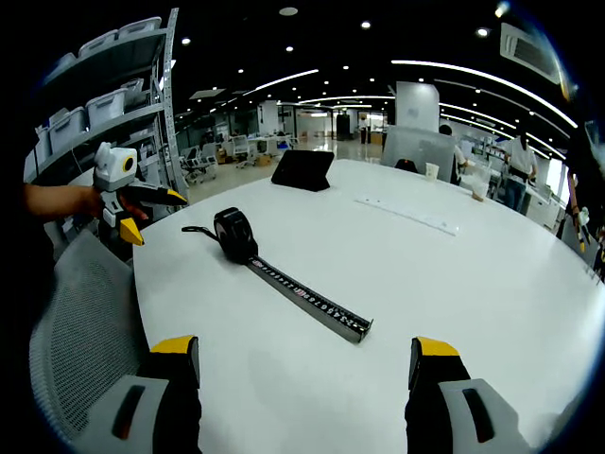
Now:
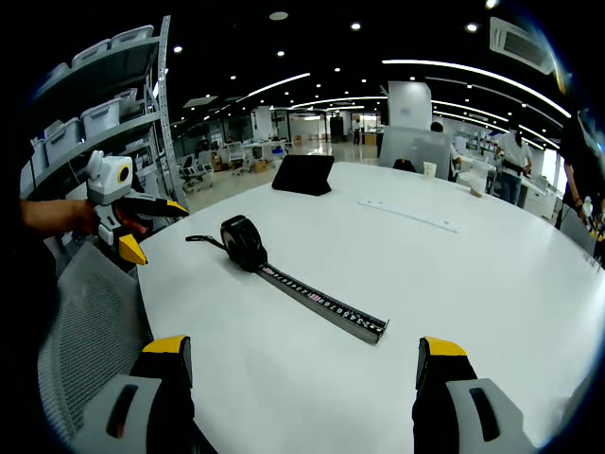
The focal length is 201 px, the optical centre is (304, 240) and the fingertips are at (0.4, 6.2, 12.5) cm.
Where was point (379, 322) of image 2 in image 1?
[362, 322]
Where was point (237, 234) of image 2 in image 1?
[229, 225]
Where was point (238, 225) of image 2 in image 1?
[230, 217]
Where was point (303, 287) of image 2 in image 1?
[290, 281]
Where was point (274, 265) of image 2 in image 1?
[264, 258]
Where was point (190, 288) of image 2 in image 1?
[183, 279]
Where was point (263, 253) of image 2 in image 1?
[253, 246]
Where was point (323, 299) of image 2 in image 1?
[309, 294]
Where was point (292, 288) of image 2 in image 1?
[279, 282]
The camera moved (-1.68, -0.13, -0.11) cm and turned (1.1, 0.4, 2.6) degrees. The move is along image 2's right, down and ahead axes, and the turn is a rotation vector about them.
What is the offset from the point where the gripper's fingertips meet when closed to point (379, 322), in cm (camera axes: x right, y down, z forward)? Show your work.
Same point in image 1: (362, 322)
Lens distortion: too large to triangulate
Estimated depth ~ 21.0 cm
Right of the camera ~ 8.8 cm
Down from the camera ~ 9.7 cm
Offset = (right, down, depth) - fingertips = (8.8, 9.7, 21.0) - (0.4, 6.2, 12.5) = (8.4, 3.5, 8.5) cm
Between the fingers? no
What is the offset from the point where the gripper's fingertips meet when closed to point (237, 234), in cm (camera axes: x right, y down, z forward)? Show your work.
Same point in image 1: (229, 225)
Lens distortion: too large to triangulate
Estimated depth ~ 31.2 cm
Right of the camera ~ -10.7 cm
Down from the camera ~ -1.0 cm
Offset = (right, down, depth) - fingertips = (-10.7, -1.0, 31.2) - (0.4, 6.2, 12.5) = (-11.1, -7.2, 18.7) cm
Between the fingers? no
